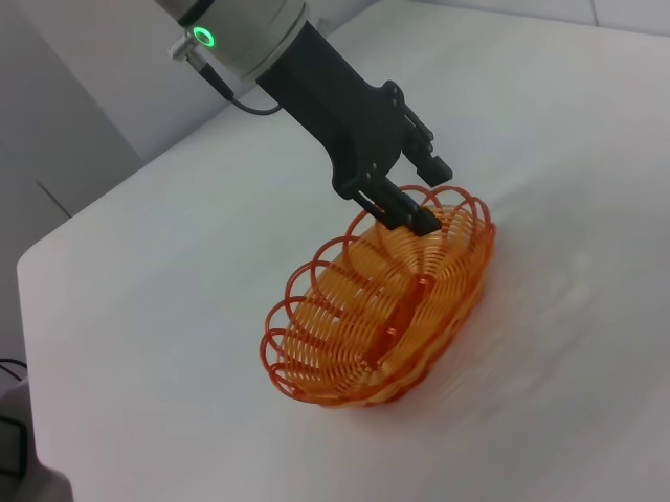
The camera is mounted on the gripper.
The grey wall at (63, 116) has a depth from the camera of 1035 millimetres.
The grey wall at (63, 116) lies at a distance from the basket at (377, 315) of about 825 millimetres.
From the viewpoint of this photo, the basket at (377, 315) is 412 millimetres away.
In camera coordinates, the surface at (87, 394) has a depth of 522 millimetres.
